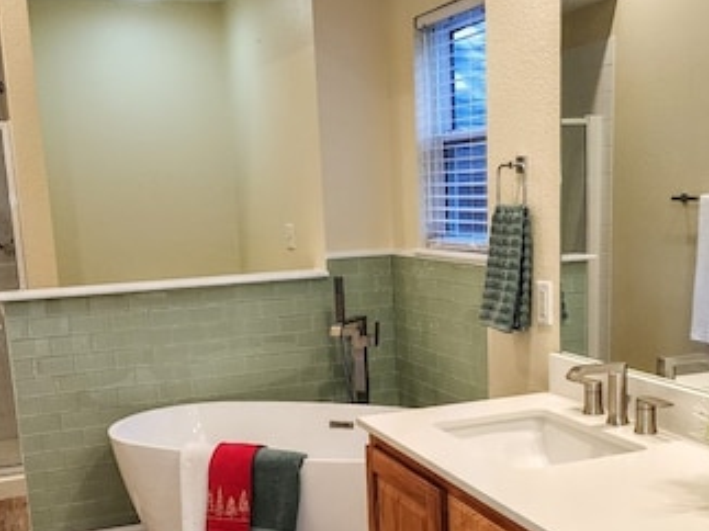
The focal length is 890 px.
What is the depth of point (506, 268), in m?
2.57
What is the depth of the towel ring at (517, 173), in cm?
253.7
